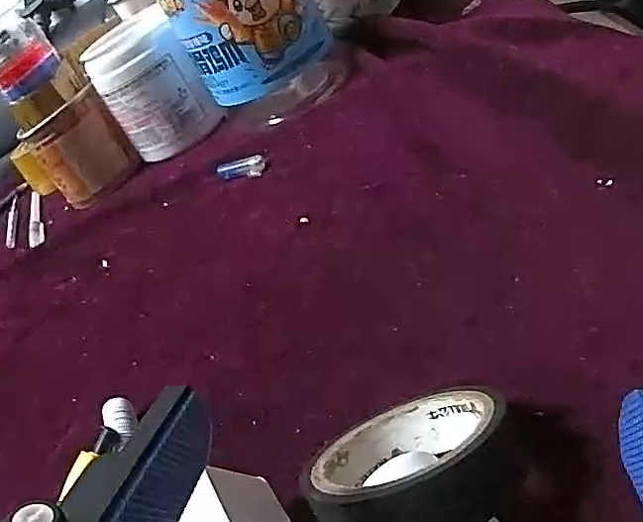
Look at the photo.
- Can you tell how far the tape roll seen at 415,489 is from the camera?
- 0.127 m.
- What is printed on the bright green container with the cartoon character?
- The container with the cartoon character is blue, not green, and it has dark blue lettering on it.
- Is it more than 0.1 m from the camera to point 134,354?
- Yep.
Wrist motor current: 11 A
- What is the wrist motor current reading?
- 11 A
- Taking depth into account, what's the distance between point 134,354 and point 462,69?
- 0.232 m.
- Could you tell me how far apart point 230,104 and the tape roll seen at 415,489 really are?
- 0.343 m.
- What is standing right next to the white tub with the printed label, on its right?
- A blue container with a cartoon character on it is right next to the white tub.
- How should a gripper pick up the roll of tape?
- Grip it gently across the ring's wall, with one finger inside the hole and one outside.
